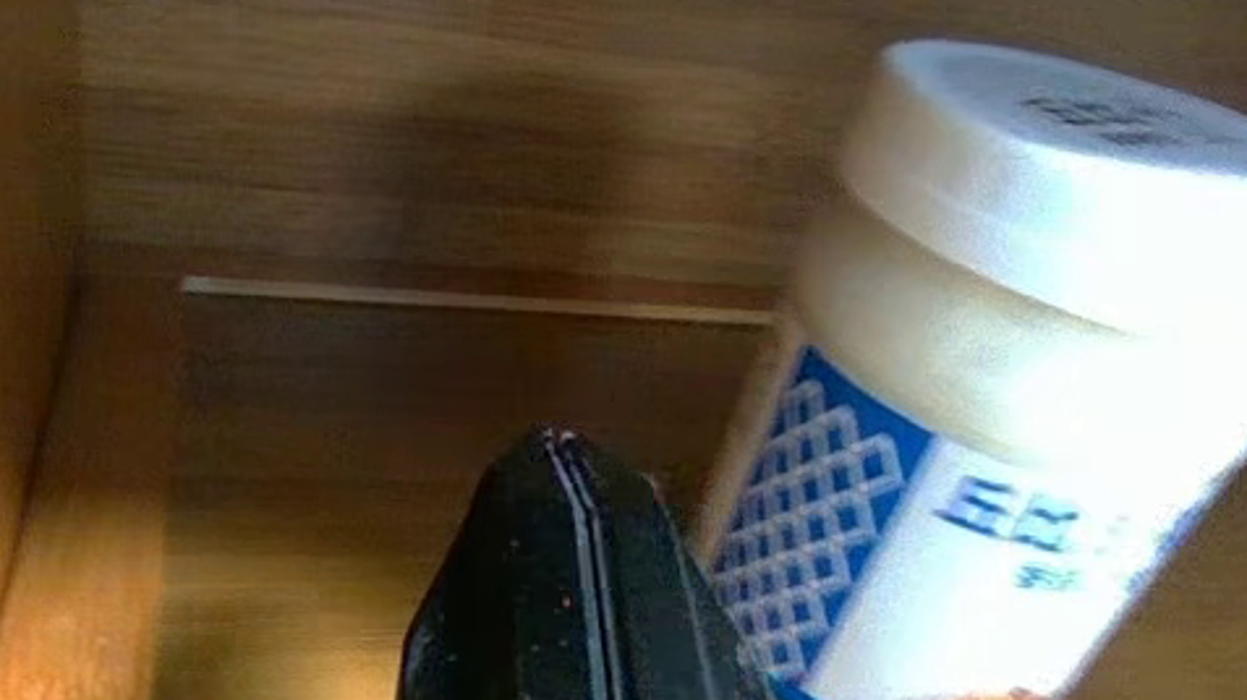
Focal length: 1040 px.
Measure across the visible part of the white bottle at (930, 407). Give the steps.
Actual size ≈ 5.3 cm
Opposite edges: (779, 344), (1194, 517)
Apparent size = √((1194 - 779)² + (517 - 344)²) = 450 px
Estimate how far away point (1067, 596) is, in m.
0.124
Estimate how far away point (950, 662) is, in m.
0.131
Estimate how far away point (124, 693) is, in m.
0.131
